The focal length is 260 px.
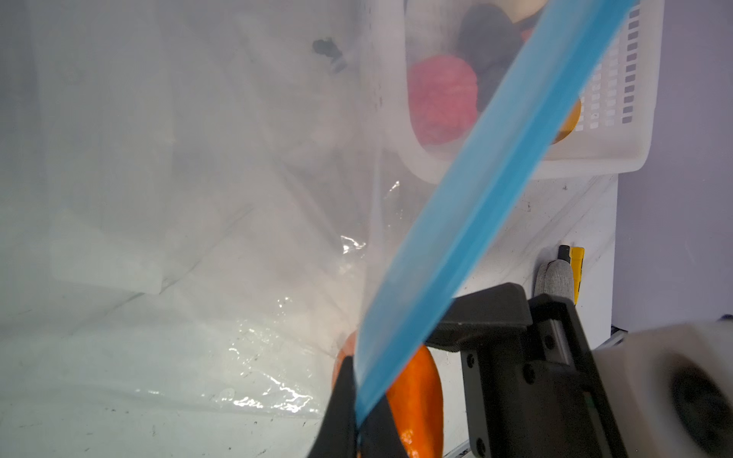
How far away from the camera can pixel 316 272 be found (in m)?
0.23

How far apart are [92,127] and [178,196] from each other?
0.189 ft

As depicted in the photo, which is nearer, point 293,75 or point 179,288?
point 179,288

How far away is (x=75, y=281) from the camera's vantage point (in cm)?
15.9

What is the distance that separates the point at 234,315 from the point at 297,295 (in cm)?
5.0

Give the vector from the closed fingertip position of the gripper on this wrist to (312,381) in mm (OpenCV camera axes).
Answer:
(-43, 83, 143)

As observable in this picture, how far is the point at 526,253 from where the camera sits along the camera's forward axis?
0.37m

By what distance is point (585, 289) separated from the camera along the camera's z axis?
0.47 meters

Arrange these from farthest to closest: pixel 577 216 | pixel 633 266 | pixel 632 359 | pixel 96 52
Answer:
pixel 633 266
pixel 577 216
pixel 96 52
pixel 632 359

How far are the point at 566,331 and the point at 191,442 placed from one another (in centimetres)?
26.1

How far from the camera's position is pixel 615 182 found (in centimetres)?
48.9

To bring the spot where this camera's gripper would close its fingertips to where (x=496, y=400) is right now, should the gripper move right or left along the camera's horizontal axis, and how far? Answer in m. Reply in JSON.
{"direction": "right", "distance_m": 0.065}

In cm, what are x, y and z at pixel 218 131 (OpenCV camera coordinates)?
(-10.4, -6.4, 18.8)

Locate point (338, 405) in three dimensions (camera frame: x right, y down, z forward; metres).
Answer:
(-0.006, 0.046, 0.070)

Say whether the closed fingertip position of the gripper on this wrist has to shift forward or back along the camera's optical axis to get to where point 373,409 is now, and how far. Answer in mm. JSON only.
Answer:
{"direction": "back", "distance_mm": 26}

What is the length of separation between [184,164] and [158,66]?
60mm

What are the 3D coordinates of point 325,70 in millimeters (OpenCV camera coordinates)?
(-30, -123, 219)

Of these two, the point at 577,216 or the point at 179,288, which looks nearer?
the point at 179,288

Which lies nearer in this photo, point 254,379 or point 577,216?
point 254,379

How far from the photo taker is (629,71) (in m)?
0.28

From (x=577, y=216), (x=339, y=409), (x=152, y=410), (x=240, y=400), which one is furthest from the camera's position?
(x=577, y=216)

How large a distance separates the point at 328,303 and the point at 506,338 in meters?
0.15

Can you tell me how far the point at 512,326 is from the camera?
115 mm

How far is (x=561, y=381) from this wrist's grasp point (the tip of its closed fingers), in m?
0.09

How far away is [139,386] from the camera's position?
0.18m

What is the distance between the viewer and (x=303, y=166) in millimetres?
218

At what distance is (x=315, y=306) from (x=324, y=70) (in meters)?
0.19
